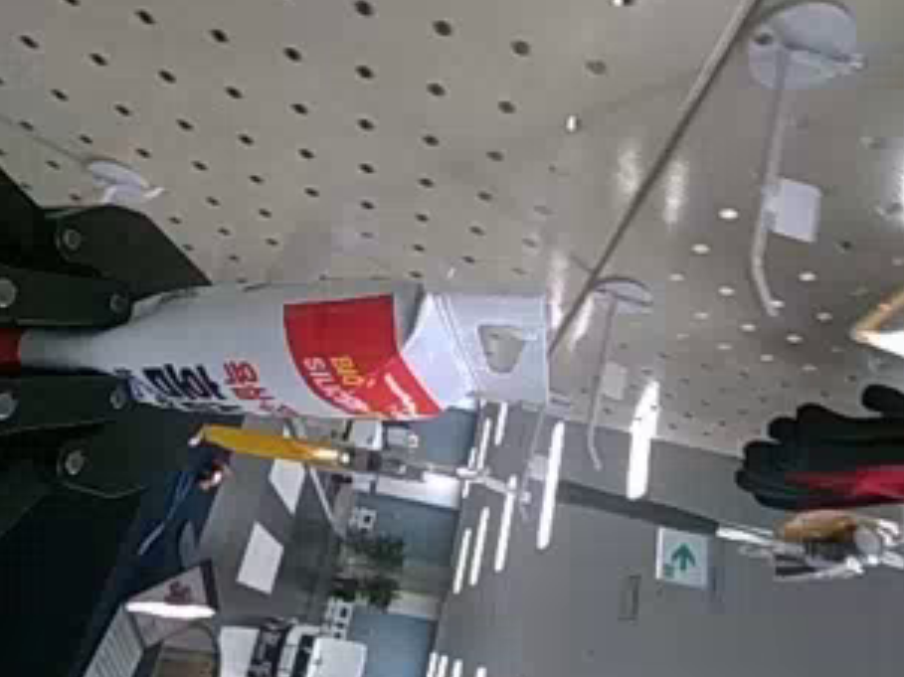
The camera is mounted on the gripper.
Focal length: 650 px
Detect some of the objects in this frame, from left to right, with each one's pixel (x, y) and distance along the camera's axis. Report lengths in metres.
yellow handled tool: [249, 442], 0.470 m
green potted plant: [377, 550], 5.974 m
green potted plant: [380, 592], 5.813 m
metal pegboard hook: [625, 293], 0.371 m
metal pegboard hook: [807, 43], 0.212 m

